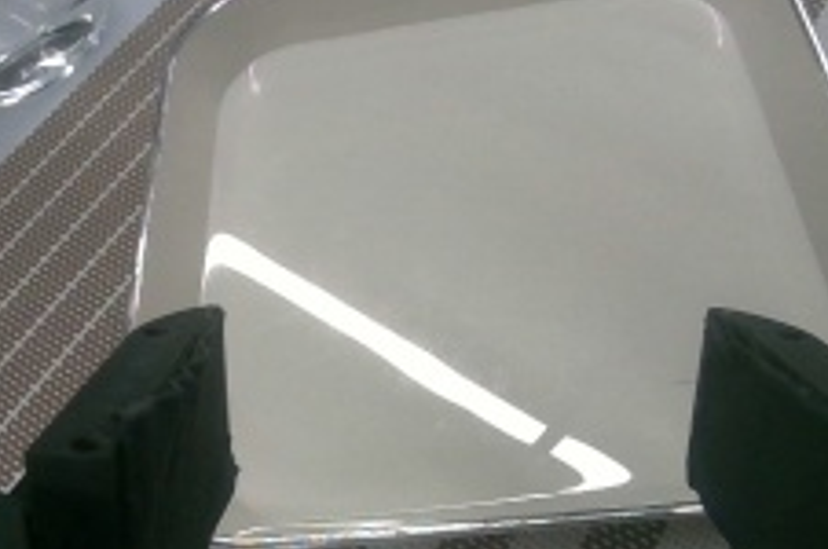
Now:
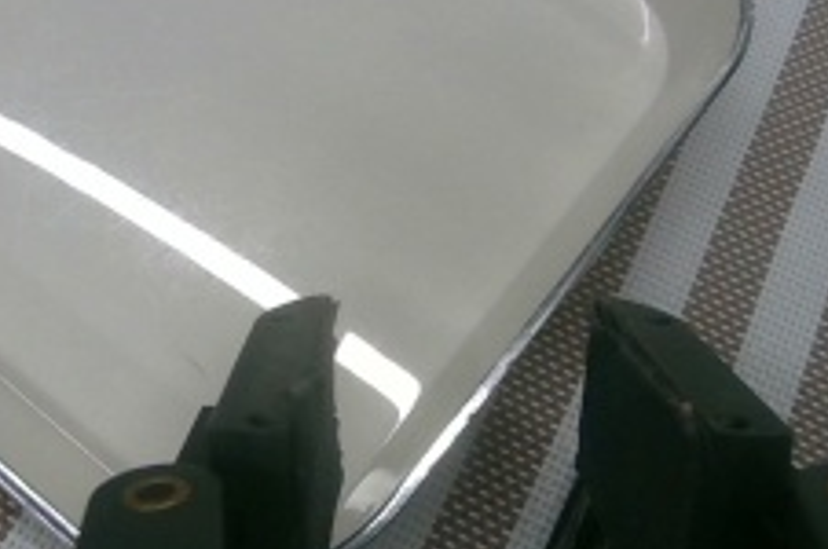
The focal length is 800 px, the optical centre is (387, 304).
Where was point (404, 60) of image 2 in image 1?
[619, 272]
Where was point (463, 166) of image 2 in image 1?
[674, 371]
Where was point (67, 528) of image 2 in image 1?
out of view
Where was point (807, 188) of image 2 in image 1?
out of view
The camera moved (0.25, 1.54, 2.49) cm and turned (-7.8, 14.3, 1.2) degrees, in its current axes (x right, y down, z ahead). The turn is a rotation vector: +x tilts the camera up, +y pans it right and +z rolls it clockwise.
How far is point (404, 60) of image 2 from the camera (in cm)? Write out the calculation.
Match in image 1: (619, 272)
Lens distortion: small
With the camera's turn undone = (619, 272) rotated by (7.8, -14.3, -1.2) degrees = (413, 162)
Disparity in y = 162 - 60 = 102 px
Pixels from centre = 162 - 304 = -142 px
Depth = (focal length * move down - pixels from centre * move ahead) / disparity = (800 * 1.54 - (-142) * 2.49) / 102 = (1232 - (-353.58)) / 102 = 1585.58 / 102 = 15.5 cm
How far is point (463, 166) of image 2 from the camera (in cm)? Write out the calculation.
Match in image 1: (674, 371)
Lens distortion: small
With the camera's turn undone = (674, 371) rotated by (7.8, -14.3, -1.2) degrees = (463, 257)
Disparity in y = 257 - 166 = 91 px
Pixels from centre = 257 - 304 = -47 px
Depth = (focal length * move down - pixels from centre * move ahead) / disparity = (800 * 1.54 - (-47) * 2.49) / 91 = (1232 - (-117.03)) / 91 = 1349.03 / 91 = 14.8 cm
